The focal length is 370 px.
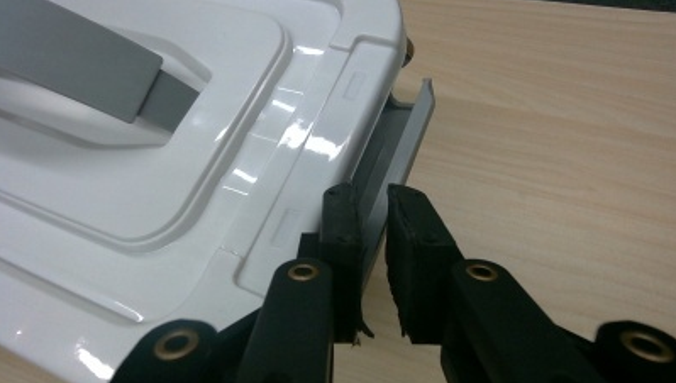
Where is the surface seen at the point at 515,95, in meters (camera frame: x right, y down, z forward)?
(0.133, -0.071, 0.272)

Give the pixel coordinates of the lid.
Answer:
(151, 156)

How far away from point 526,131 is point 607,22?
0.427 ft

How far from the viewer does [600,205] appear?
227 millimetres

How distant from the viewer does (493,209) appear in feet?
0.77

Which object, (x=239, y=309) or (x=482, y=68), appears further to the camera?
(x=482, y=68)

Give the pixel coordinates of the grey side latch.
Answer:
(400,131)

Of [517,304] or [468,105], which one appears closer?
[517,304]

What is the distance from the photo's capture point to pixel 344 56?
0.461 ft

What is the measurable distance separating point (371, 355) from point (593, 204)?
0.543 feet

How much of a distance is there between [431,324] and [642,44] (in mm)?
325

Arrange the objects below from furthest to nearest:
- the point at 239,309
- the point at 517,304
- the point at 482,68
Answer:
the point at 482,68
the point at 239,309
the point at 517,304

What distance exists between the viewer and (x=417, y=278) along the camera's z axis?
0.242 feet

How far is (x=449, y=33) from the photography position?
1.019 ft

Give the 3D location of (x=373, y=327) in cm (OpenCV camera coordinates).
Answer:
(2.1, 7.9, 21.3)

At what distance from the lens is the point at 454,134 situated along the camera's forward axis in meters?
0.27

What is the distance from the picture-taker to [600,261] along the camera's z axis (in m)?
0.21

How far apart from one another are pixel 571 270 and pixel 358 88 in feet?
0.57

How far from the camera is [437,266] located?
0.07 m
